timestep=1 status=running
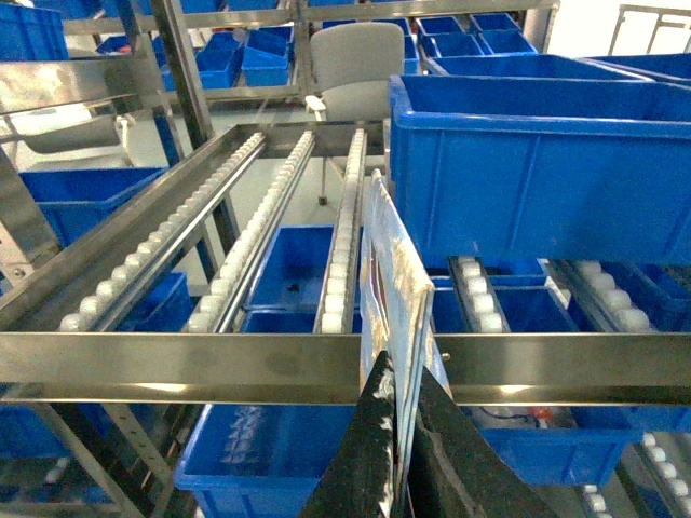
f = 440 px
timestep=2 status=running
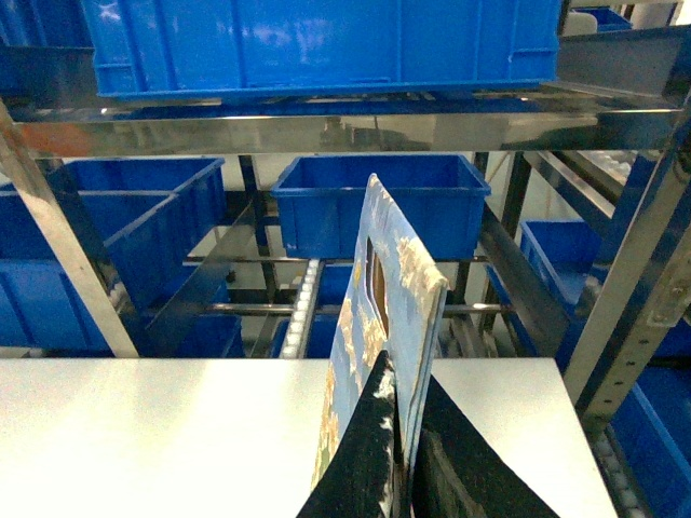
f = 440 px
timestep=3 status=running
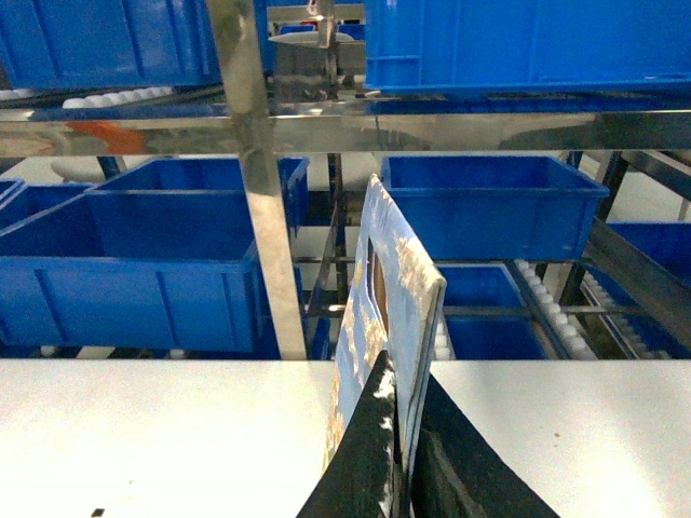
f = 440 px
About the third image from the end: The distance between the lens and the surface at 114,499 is 83 centimeters.
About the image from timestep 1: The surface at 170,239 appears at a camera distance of 68 centimeters.
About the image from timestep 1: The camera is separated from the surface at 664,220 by 50 centimeters.
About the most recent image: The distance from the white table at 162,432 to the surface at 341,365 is 46 centimeters.
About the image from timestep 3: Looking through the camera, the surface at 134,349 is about 71 centimeters away.
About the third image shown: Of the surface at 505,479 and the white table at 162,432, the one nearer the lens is the surface at 505,479.
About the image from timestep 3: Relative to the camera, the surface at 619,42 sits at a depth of 37 centimeters.
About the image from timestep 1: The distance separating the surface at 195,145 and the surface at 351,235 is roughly 61 centimeters.
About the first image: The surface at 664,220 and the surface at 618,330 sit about 15 centimeters from each other.
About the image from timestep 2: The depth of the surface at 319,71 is 38 centimeters.
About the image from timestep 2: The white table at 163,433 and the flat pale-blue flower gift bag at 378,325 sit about 54 centimeters from each other.
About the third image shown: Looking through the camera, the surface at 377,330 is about 12 centimeters away.
